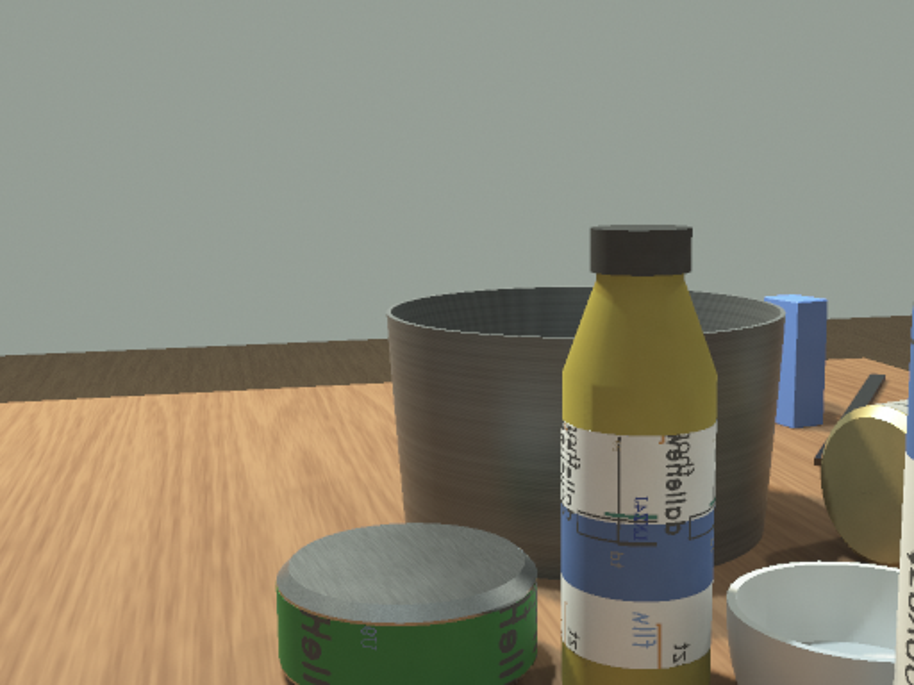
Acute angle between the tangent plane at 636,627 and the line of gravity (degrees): 0
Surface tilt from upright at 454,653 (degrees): 0
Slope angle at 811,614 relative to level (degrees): 80
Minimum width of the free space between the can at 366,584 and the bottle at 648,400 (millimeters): 9
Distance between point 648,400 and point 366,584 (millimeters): 105
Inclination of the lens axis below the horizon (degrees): 9
